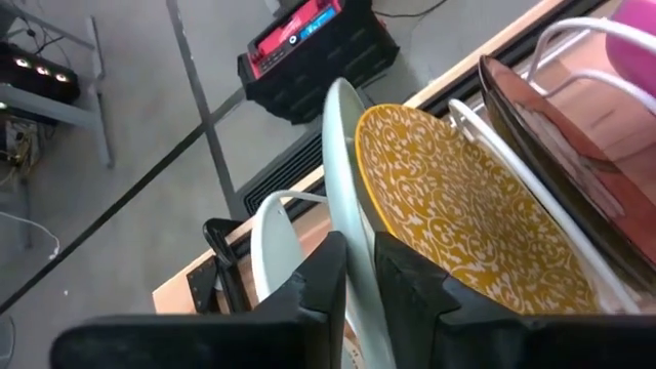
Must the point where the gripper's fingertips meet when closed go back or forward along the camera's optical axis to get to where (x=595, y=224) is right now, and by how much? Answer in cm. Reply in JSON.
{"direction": "forward", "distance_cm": 2.8}

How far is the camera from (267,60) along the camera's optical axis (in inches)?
44.61

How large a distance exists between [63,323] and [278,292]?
2.942 metres

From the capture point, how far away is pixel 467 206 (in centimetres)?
25.4

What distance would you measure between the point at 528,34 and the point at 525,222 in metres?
0.185

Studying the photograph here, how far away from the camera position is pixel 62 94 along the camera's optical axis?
2559mm

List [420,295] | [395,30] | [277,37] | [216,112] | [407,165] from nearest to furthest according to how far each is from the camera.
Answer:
1. [420,295]
2. [407,165]
3. [277,37]
4. [395,30]
5. [216,112]

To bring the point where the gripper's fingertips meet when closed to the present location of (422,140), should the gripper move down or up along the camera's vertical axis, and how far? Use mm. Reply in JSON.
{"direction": "up", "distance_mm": 58}

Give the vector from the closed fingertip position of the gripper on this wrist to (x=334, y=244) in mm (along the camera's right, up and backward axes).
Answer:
(-9, 3, 17)

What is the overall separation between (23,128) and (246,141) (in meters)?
2.824

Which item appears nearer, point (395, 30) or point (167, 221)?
point (395, 30)

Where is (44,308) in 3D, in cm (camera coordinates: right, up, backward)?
(-206.0, -86.3, -236.4)

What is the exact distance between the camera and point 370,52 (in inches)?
48.42

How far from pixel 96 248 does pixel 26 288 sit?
39.51 inches

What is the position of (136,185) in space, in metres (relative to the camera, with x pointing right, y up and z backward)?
(-1.200, 0.019, -2.040)

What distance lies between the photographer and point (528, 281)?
233 mm

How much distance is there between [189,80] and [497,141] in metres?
2.112

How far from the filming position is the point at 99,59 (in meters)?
2.530

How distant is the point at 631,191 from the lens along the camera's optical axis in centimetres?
26.7

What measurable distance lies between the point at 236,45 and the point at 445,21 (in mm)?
1100

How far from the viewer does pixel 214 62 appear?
6.134 ft

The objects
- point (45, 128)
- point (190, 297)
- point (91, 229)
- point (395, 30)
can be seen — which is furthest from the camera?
point (45, 128)

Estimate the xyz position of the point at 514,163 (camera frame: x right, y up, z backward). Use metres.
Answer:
(0.086, 0.012, -0.155)

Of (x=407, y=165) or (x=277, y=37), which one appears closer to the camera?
(x=407, y=165)

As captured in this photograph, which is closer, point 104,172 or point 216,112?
point 216,112

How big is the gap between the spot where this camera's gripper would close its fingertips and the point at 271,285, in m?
0.066

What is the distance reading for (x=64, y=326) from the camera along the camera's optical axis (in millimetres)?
2203
